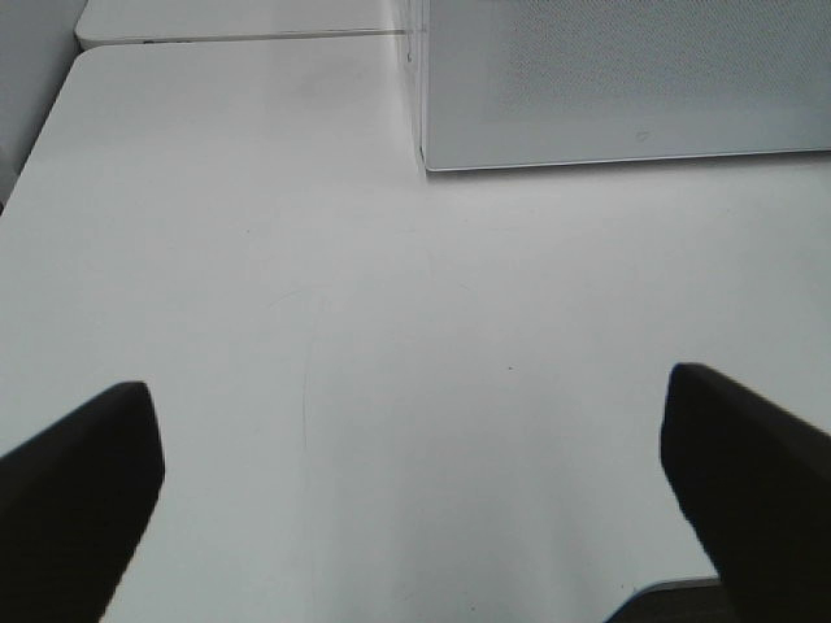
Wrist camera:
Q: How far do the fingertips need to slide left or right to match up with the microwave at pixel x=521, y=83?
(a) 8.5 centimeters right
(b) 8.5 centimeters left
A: (a)
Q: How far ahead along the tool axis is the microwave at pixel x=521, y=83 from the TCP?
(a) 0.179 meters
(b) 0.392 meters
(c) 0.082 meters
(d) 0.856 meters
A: (b)
